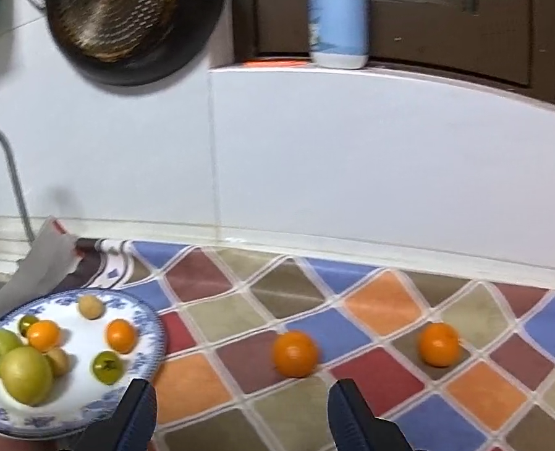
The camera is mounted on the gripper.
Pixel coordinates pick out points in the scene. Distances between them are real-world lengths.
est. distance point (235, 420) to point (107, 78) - 38.6 cm
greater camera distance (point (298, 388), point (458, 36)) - Point (458, 36)
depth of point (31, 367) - 25.3 cm
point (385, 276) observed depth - 40.3 cm
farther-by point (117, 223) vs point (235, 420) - 21.9 cm
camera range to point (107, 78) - 38.9 cm
